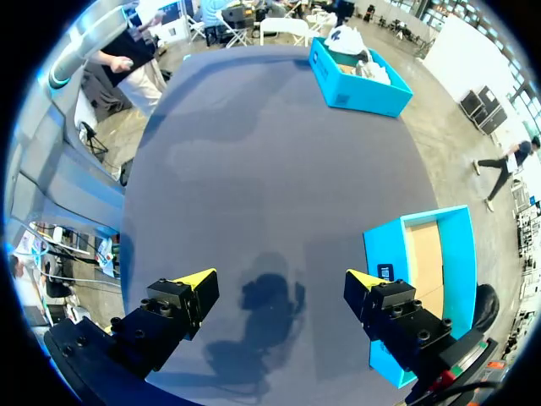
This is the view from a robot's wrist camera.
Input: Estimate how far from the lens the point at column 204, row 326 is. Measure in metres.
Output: 0.300
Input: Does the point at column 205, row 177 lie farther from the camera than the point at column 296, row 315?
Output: Yep
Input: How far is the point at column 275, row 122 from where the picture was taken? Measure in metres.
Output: 0.465
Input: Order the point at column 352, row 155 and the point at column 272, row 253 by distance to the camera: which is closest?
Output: point at column 272, row 253
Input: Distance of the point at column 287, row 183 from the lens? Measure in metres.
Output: 0.410
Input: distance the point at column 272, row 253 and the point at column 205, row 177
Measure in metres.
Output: 0.241
